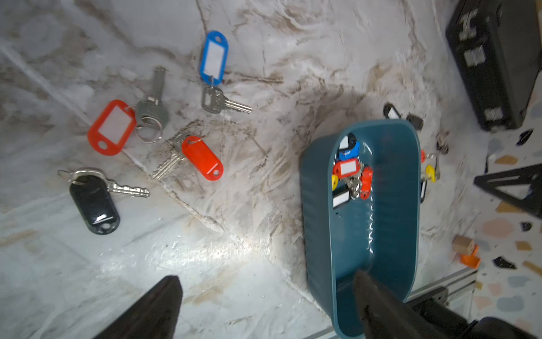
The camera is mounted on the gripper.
From the fingertips, how far forward (along the gripper axis) is the black-tagged key at <93, 200>? A rough figure will do. Reply in plain English.
Counting only the direction the gripper points, the black-tagged key at <93, 200> is ahead of the jaw tips by 0.07 m.
From the fingertips, how far forward (along the gripper axis) is the blue-tagged key at <215, 52>? A rough figure will do. Reply in plain English.
Counting only the direction the gripper points, the blue-tagged key at <215, 52> is ahead of the jaw tips by 0.15 m.
Shift the hand to face the black-tagged key at <93, 200>: how much over and up or down? A rough figure will do. Reply in plain English.
The in-plane displacement between the gripper axis and the black-tagged key at <93, 200> amounts to 0.14 m left and 0.00 m up.
In the robot's wrist image, does the tool tip move up or down to aim at the blue-tagged key at <215, 52>? Reply in plain English.
For pointing at the blue-tagged key at <215, 52>, the required shift in the wrist image is up.
sideways offset the blue-tagged key at <215, 52> vs gripper
A rough figure will do. Reply in plain English.
The lateral shift required before the jaws line up with the blue-tagged key at <215, 52> is 0.05 m left.
